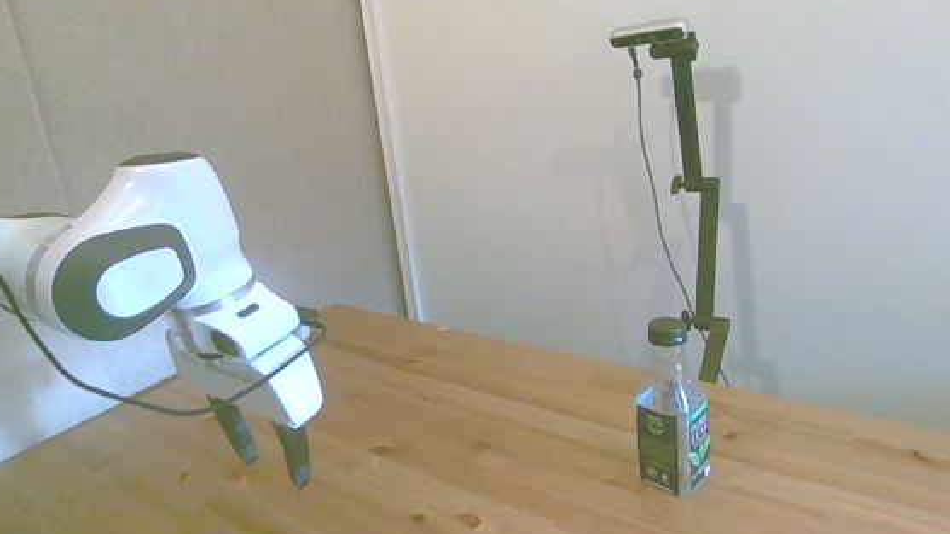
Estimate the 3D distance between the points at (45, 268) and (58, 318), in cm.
3.9
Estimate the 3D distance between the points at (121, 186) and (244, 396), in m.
0.225
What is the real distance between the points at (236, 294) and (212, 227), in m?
0.065
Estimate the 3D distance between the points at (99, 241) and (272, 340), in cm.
16.0
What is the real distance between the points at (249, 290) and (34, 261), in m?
0.172
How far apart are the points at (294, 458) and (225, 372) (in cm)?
10.6
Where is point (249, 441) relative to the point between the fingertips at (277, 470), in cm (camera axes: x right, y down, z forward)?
-3.4, -2.4, 1.9
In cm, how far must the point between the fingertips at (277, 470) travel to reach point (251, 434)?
4.9
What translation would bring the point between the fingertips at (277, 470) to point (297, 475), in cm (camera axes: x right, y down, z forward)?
3.0, -1.0, -4.4
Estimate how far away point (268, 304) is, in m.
0.612
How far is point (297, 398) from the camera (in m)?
0.594
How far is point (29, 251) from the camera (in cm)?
54.2
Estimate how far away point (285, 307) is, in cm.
60.9
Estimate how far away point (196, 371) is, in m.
0.686
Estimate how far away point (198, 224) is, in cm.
57.4
